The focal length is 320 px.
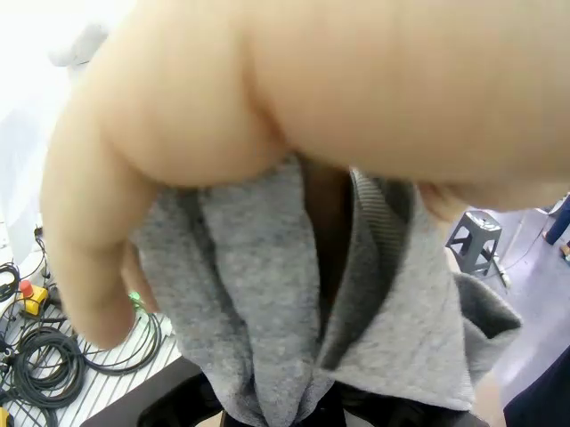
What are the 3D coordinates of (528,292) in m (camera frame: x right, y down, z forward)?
(1.875, 0.537, 1.955)

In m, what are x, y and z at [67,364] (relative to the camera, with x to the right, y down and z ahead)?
(-0.507, 0.327, 0.571)

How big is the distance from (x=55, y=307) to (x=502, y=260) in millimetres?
2782

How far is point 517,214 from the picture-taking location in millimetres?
3033

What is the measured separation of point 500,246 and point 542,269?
1.577 ft

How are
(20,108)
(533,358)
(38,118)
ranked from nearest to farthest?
(20,108), (38,118), (533,358)

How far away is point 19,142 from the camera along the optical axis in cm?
62.5

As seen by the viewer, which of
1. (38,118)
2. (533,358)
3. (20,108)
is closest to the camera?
(20,108)

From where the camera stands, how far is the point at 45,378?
1.723 feet

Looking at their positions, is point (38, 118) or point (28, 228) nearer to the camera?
point (28, 228)

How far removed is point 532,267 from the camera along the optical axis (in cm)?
220.8

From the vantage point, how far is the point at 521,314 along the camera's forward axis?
1767 mm

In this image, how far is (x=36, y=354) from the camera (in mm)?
570

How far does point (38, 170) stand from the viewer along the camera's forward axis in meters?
0.80

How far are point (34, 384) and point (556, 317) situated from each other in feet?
9.44

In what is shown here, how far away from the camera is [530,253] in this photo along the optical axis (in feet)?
7.85

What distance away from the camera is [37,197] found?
0.75 meters

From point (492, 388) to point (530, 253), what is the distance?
2667mm

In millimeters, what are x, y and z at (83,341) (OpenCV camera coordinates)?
(-507, 295, 654)

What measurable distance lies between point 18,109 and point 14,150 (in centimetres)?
11.2

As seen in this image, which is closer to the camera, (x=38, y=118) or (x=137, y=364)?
(x=137, y=364)

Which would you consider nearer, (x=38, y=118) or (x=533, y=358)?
(x=38, y=118)
